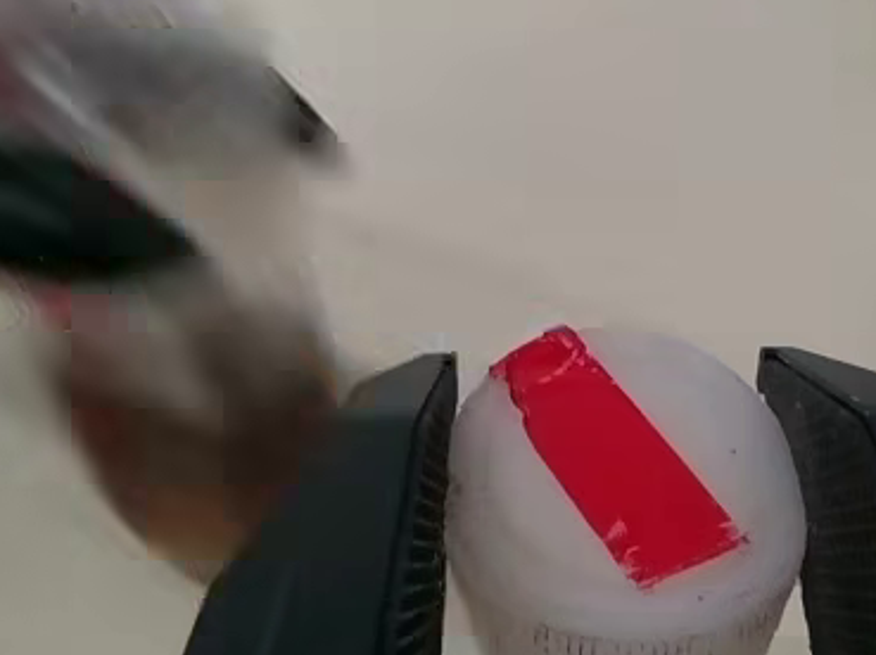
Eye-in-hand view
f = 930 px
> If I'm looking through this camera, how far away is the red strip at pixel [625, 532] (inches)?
3.0
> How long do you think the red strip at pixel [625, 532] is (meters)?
0.026
